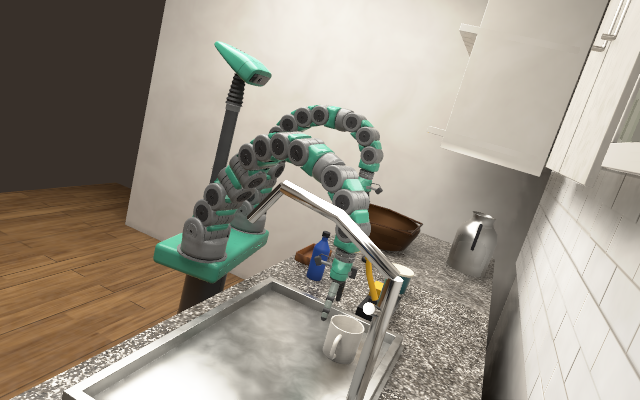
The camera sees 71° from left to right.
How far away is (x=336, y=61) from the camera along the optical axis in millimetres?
3088

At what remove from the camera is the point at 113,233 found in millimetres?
3735

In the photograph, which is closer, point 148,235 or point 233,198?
point 233,198

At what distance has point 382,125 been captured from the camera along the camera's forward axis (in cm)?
301.4

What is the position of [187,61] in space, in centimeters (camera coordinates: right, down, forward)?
(-104.4, -109.1, 354.8)

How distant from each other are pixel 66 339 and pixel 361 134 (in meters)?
1.856

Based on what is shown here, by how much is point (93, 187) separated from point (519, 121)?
13.995 feet

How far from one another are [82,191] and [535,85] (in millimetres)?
4214

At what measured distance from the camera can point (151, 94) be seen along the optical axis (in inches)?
146.32

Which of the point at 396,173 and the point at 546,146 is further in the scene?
the point at 396,173

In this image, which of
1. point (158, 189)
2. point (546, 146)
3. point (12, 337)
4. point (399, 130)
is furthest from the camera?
point (158, 189)

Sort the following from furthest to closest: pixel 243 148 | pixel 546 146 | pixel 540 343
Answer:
pixel 546 146, pixel 243 148, pixel 540 343

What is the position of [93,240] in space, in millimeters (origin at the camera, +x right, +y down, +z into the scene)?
(-1765, 316, 3509)

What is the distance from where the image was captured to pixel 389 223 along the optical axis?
8.199ft

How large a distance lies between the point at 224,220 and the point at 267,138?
404 mm

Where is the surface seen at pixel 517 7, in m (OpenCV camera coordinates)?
(0.811, -0.791, 1.850)

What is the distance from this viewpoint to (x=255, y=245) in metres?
1.967

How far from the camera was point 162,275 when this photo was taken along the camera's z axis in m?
3.265

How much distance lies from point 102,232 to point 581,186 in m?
3.459

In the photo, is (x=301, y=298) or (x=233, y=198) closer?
(x=301, y=298)

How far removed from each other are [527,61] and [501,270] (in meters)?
1.431

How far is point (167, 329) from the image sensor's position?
42.82 inches

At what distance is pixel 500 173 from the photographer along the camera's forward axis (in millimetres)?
2768
